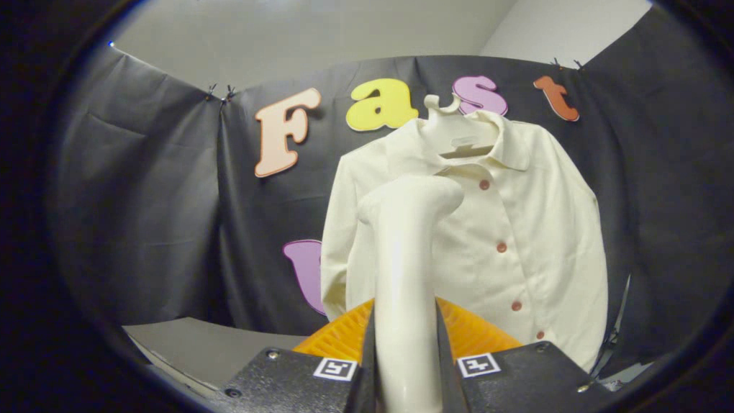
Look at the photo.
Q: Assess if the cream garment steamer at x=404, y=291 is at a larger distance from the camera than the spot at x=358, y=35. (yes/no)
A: No.
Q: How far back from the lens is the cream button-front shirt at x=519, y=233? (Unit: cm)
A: About 26.7 centimetres.
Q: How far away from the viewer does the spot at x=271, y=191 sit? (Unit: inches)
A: About 27.2 inches.
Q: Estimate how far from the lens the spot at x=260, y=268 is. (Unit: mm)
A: About 656 millimetres.
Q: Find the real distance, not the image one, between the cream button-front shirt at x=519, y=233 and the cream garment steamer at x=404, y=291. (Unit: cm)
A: About 24.1 centimetres.
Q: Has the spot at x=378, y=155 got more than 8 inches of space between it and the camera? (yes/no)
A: Yes.
